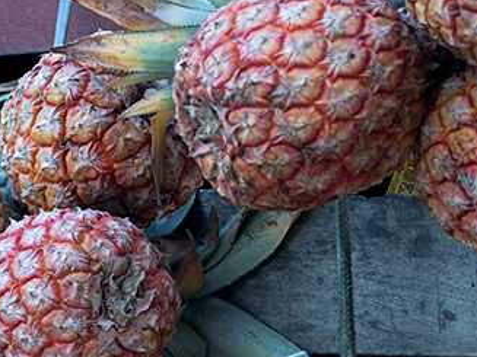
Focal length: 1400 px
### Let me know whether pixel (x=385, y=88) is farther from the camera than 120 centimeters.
No.

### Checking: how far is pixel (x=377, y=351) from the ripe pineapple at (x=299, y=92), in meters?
0.221 meters.

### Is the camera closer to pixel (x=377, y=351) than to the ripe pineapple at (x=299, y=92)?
No.

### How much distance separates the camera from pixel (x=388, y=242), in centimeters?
82.0 centimeters.

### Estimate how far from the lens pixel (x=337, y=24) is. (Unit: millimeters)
655 millimeters.

